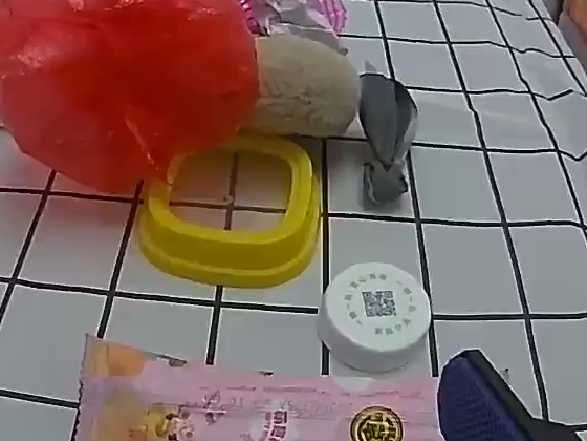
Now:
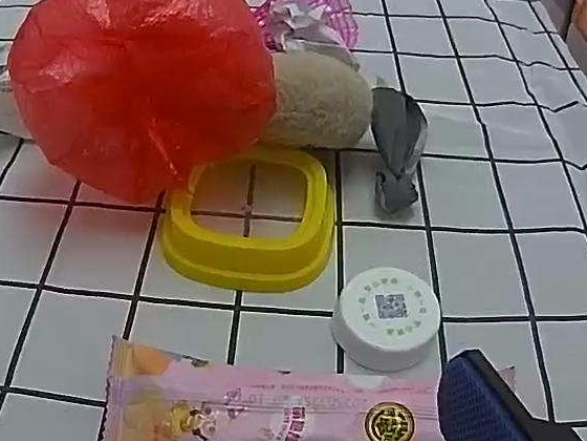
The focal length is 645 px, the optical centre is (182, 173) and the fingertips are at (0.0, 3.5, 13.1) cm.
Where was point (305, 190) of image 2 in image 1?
[289, 180]
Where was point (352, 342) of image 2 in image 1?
[338, 342]
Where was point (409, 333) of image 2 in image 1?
[398, 332]
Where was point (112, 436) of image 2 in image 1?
[85, 440]
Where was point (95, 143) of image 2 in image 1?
[69, 130]
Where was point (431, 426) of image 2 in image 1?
[422, 431]
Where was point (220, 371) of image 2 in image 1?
[199, 371]
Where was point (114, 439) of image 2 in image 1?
out of view
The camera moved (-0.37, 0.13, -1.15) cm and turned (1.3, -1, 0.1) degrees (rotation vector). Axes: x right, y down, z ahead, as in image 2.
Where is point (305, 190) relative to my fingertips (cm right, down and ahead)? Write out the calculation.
In image 1: (289, 180)
Lens distortion: small
Corrected for the turn = (289, 180) rotated by (-1.3, 1, -0.1) degrees = (301, 194)
Shift in x = 301 - 305 = -4 px, too small to triangulate
Estimated depth: about 28.1 cm
Right of the camera = (x - centre x) * depth / focal length = (305 - 182) * 28.1 / 645 = 5.4 cm
Down from the camera = (y - centre y) * depth / focal length = (190 - 173) * 28.1 / 645 = 0.7 cm
Offset = (right, down, depth) - fingertips = (5.4, 0.7, 28.1) - (0.0, 3.5, 13.1) = (5.4, -2.8, 15.0) cm
Between the fingers? no
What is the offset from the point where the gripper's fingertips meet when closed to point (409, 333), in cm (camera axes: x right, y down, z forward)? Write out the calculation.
In image 1: (398, 332)
Lens distortion: too large to triangulate
Estimated depth: about 20.9 cm
Right of the camera: about 7.9 cm
Down from the camera: about 5.6 cm
Offset = (right, down, depth) - fingertips = (7.9, 5.6, 20.9) - (0.0, 3.5, 13.1) = (7.9, 2.1, 7.8) cm
Between the fingers? no
